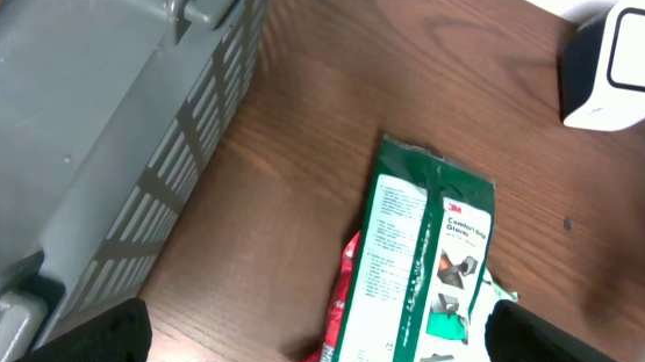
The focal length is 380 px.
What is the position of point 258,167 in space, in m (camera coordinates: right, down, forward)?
(-0.067, -0.014, 0.392)

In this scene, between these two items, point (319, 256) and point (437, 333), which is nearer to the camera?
point (437, 333)

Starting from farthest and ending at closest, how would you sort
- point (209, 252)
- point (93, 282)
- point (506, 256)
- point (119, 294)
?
point (506, 256) > point (209, 252) > point (119, 294) > point (93, 282)

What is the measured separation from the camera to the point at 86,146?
363 mm

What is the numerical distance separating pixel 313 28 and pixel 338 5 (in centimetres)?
4.6

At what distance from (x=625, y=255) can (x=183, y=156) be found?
505 millimetres

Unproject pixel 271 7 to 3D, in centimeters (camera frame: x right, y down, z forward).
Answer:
(-5.9, -19.9, 43.4)

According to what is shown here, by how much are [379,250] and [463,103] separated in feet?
0.716

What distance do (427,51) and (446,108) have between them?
0.244 feet

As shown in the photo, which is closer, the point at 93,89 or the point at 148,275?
the point at 148,275

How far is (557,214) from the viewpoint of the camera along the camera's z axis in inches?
17.47

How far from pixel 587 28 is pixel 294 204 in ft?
1.296

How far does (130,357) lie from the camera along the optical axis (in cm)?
9.0

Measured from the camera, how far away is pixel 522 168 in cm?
44.8

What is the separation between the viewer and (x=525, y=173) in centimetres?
44.7

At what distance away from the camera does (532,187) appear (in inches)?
17.53

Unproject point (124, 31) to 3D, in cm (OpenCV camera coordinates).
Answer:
(-20.9, -15.8, 39.4)

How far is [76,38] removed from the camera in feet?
1.258

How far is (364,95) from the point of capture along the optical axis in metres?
0.431

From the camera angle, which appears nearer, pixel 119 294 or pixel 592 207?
pixel 119 294

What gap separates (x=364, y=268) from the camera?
341mm

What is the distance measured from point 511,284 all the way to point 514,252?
36 millimetres

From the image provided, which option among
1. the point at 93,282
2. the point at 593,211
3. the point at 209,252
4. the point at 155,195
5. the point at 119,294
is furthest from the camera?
the point at 593,211
